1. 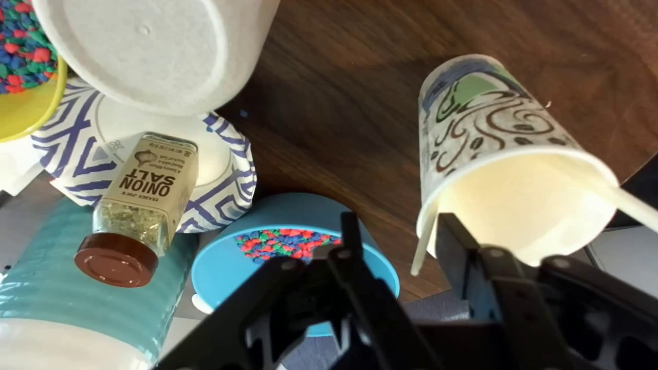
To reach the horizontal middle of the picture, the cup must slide left.
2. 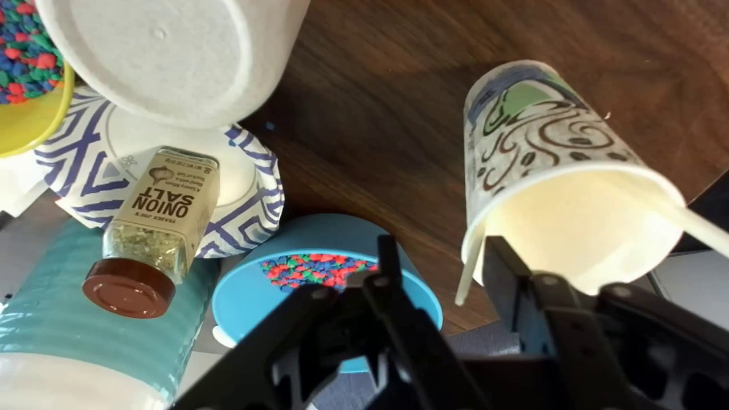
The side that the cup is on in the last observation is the right.
